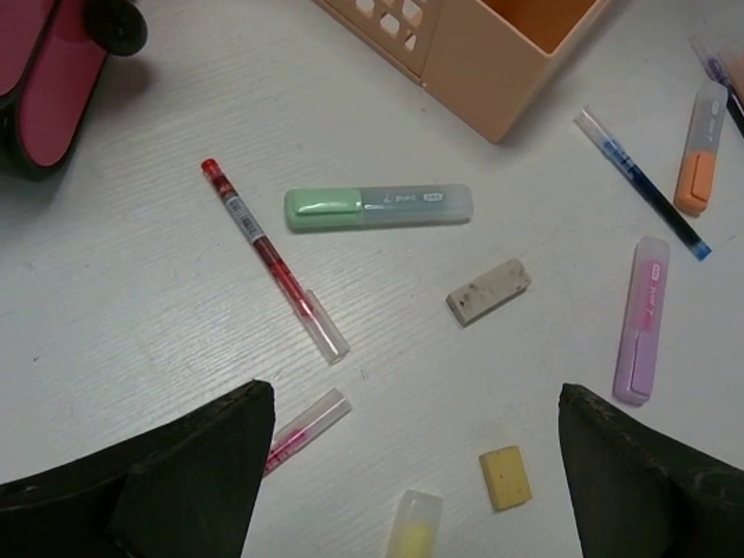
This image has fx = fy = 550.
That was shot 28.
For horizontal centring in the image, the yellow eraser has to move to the left.
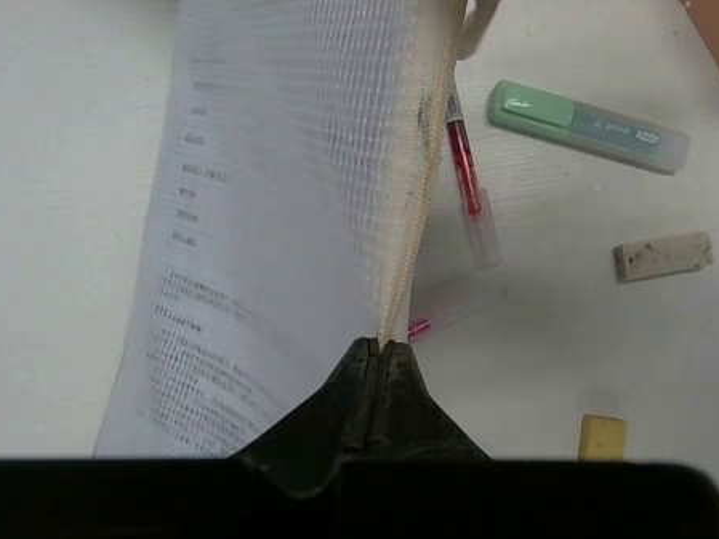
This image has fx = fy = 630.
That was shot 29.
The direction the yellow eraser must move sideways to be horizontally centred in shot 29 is left.
